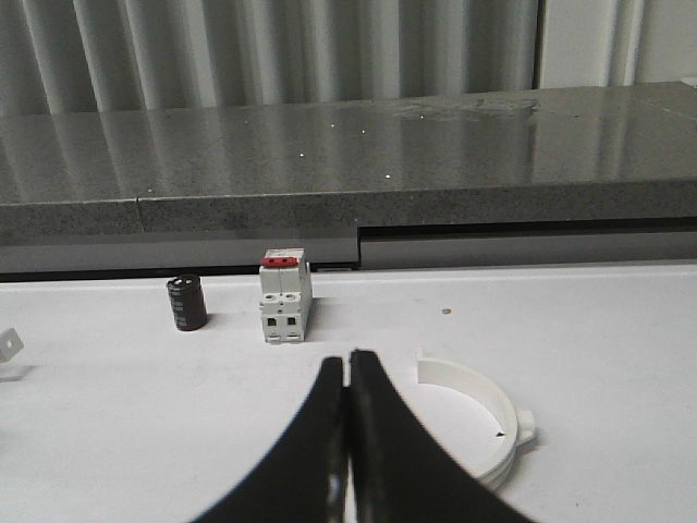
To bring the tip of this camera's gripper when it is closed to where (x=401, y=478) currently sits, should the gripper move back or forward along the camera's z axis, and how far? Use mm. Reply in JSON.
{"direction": "back", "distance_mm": 48}

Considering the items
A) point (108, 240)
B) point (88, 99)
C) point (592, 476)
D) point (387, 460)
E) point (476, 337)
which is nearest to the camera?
point (387, 460)

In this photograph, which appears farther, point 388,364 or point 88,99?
point 88,99

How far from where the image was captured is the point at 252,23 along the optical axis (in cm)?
105.7

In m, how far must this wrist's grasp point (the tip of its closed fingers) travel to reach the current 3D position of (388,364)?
0.334

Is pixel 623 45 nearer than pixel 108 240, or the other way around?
pixel 108 240

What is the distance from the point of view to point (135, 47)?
1072 millimetres

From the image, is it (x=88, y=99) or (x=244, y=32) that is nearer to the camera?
(x=244, y=32)

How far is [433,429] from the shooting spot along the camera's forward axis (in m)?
0.372

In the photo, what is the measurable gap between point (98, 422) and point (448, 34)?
921 millimetres

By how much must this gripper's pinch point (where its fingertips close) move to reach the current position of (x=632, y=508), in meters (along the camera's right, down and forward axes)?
(0.160, 0.115, 0.189)

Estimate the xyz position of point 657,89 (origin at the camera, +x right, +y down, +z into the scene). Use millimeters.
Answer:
(563, -286, 975)

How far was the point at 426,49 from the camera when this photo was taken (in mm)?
1075

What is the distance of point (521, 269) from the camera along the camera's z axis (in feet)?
1.898

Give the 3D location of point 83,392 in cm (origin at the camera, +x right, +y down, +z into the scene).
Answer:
(-20.9, 11.5, 43.3)

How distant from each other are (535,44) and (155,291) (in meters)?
0.862

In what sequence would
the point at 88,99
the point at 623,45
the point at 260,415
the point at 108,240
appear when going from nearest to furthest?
the point at 260,415
the point at 108,240
the point at 623,45
the point at 88,99

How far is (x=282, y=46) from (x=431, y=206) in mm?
671

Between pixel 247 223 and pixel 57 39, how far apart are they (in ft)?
2.658

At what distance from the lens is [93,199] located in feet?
1.876

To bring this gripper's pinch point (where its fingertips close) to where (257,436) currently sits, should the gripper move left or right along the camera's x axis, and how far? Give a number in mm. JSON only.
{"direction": "left", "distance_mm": 64}

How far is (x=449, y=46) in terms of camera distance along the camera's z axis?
1048 millimetres

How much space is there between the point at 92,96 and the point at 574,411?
1.132 metres

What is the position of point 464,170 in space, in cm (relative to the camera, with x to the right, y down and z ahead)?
(13.1, -8.6, 58.8)

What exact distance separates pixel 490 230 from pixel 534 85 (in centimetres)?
62.5

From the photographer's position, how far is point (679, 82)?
1.043 metres

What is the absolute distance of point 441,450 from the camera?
77 millimetres
